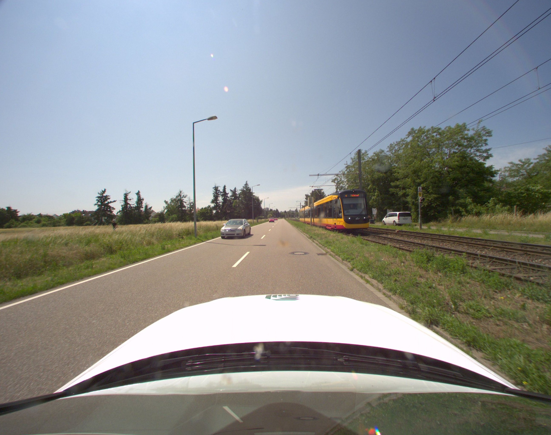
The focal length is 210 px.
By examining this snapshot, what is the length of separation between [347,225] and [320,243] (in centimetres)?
577

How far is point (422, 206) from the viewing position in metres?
25.6

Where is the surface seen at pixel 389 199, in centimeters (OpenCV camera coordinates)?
(1847, -284, 3447)

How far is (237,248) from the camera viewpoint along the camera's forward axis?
10.6 m

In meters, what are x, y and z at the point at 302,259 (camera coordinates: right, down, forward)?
(0.86, 1.57, 7.62)

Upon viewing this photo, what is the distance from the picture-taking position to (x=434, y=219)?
26.2 meters

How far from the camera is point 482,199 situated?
22.7 meters

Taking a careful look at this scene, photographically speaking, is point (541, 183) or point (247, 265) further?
point (541, 183)

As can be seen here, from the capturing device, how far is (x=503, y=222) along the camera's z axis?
1749 cm

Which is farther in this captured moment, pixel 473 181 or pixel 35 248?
pixel 473 181

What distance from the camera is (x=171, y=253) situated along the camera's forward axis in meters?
9.54

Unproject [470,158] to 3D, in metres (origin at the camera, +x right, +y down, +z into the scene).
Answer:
(22.84, -6.85, 24.66)

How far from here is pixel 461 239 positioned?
11328 millimetres

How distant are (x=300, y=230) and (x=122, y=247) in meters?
16.6

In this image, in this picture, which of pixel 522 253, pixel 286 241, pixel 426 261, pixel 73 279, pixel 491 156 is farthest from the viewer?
pixel 491 156

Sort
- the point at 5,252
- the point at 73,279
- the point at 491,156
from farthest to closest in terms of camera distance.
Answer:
the point at 491,156
the point at 5,252
the point at 73,279

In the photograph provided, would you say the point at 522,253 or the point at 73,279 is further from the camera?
the point at 522,253

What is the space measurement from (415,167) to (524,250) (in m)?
22.8

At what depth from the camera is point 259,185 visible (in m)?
44.5

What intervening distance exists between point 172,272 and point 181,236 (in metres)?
9.11

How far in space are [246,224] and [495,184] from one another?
30.0 m

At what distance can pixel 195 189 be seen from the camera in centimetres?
1461

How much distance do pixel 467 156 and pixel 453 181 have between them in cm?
612
